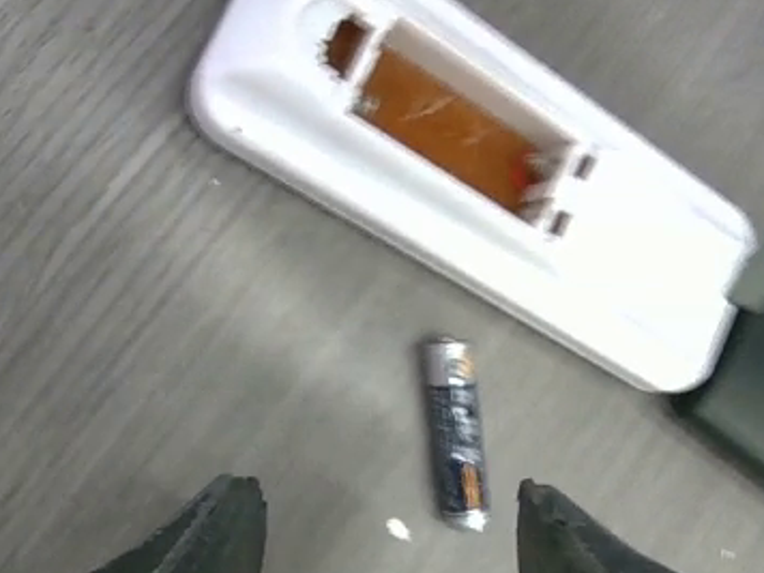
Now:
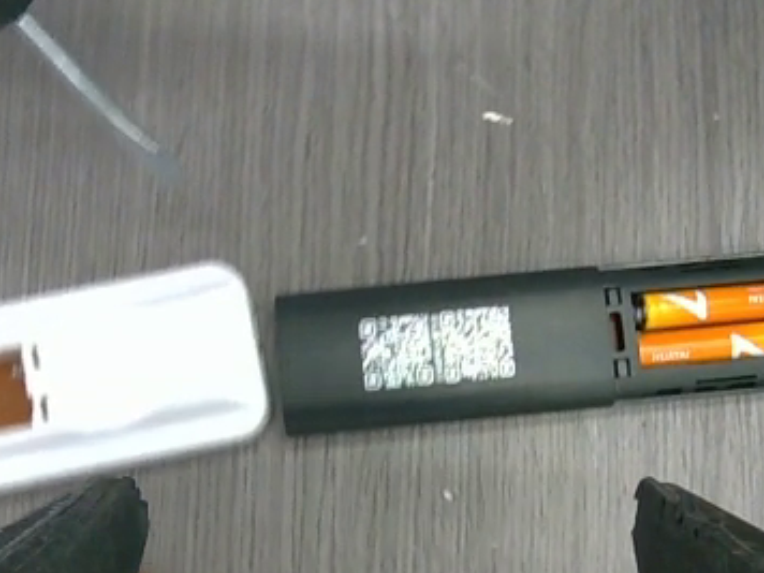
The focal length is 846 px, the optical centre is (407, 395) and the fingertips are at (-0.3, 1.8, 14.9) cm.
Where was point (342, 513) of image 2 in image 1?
[647, 509]
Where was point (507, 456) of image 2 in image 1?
out of view
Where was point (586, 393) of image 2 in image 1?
out of view
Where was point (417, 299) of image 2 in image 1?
out of view
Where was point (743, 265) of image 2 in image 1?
out of view
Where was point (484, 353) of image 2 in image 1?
out of view
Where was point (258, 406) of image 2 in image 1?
[687, 377]
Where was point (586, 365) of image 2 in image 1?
out of view
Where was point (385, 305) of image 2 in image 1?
out of view
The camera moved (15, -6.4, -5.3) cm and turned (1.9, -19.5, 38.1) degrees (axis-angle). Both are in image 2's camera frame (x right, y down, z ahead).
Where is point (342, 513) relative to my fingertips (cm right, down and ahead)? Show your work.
Same point in image 1: (647, 509)
Lens distortion: small
Without the rotation = (647, 509) rotated by (-1.9, 19.5, -38.1) degrees = (1020, 249)
Parallax in x = 1020 - 342 = 678 px
Pixels from centre = 1020 - 407 = 613 px
Depth = (focal length * move right - pixels from centre * move ahead) / parallax = (846 * 15 - 613 * (-5.3)) / 678 = (12690 - (-3248.9)) / 678 = 15938.9 / 678 = 23.5 cm
Right of the camera = (x - centre x) * depth / focal length = (342 - 407) * 23.5 / 846 = -1.8 cm
Down from the camera = (y - centre y) * depth / focal length = (513 - 395) * 23.5 / 846 = 3.3 cm
From the fingertips = (right, down, depth) - fingertips = (-1.8, 3.3, 23.5) - (-0.3, 1.8, 14.9) = (-1.5, 1.5, 8.6) cm
Would the fingertips close on that exact spot? no
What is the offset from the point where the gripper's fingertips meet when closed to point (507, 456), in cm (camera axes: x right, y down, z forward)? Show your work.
Same point in image 1: out of view, so can't triangulate
Estimated depth: about 23.6 cm
Right of the camera = (x - centre x) * depth / focal length = (507 - 407) * 23.6 / 846 = 2.8 cm
Down from the camera = (y - centre y) * depth / focal length = (456 - 395) * 23.6 / 846 = 1.7 cm
From the fingertips = (right, down, depth) - fingertips = (2.8, 1.7, 23.6) - (-0.3, 1.8, 14.9) = (3.1, -0.1, 8.7) cm
Would the fingertips close on that exact spot? no
